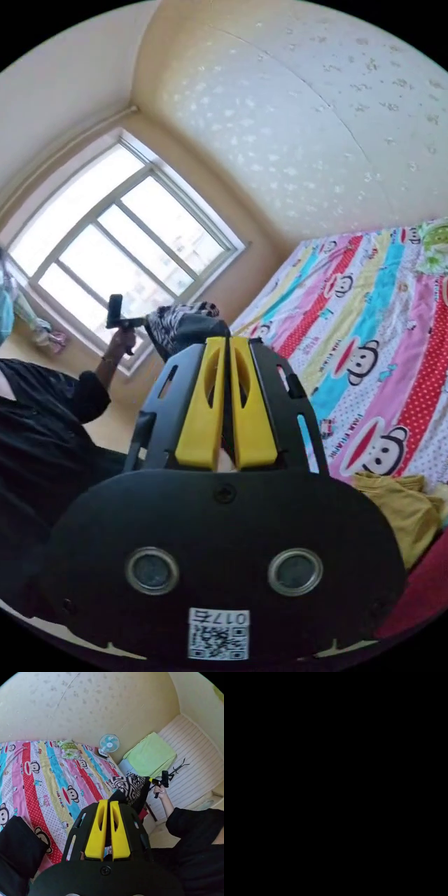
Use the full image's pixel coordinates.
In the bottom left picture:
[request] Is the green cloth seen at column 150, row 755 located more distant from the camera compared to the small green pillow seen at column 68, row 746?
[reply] yep
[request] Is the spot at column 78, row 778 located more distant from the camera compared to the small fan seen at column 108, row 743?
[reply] nope
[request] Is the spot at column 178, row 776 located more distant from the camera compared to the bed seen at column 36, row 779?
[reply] yep
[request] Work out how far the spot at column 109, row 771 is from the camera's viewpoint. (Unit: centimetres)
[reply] It's 141.2 cm away.
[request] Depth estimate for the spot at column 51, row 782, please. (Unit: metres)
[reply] 0.681 m from the camera.
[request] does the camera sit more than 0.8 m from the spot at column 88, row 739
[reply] yep
